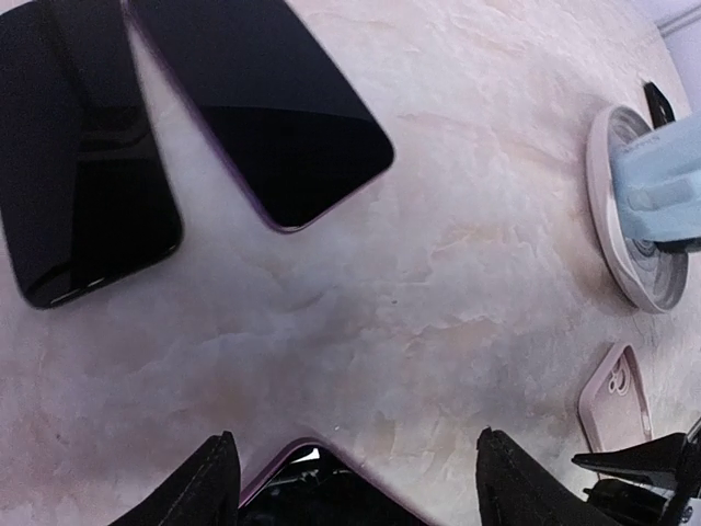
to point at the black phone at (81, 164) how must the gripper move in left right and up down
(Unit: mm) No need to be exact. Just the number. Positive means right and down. (-104, -68)
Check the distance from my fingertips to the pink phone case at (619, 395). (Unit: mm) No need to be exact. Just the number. 255
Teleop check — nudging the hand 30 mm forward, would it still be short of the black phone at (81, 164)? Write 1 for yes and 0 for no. 1
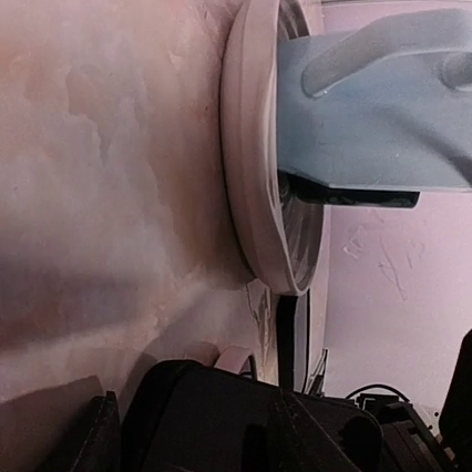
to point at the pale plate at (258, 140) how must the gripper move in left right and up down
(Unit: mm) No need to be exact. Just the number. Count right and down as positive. (26, -51)
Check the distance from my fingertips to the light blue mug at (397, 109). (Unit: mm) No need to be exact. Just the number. 128
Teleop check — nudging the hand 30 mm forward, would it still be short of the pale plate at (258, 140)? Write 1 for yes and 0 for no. 1
